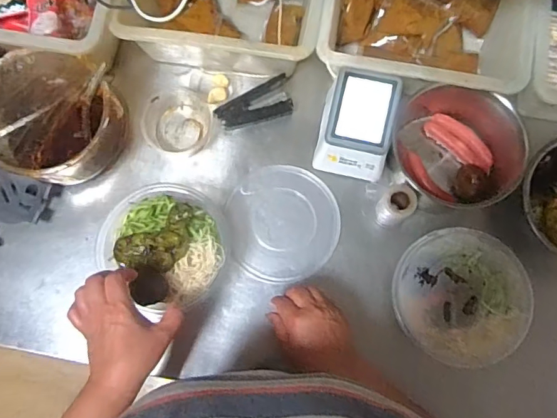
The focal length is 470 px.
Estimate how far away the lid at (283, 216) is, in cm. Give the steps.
Edges: (283, 165), (283, 283)
Actual span ~ 17.0 cm
Span in the image = 283 - 165 = 118 px
Depth = focal length * actual span / span in the image = 470 * 17.0 / 118 = 67.7 cm
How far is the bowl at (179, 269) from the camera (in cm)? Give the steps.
Edges: (135, 304), (224, 221)
Actual span ~ 16.3 cm
Span in the image = sqrt((224 - 135)**2 + (304 - 221)**2) = 122 px
Depth = focal length * actual span / span in the image = 470 * 16.3 / 122 = 62.8 cm
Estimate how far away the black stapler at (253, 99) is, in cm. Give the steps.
Edges: (214, 115), (289, 77)
Actual span ~ 12.5 cm
Span in the image = sqrt((289 - 214)**2 + (115 - 77)**2) = 84 px
Depth = focal length * actual span / span in the image = 470 * 12.5 / 84 = 69.9 cm
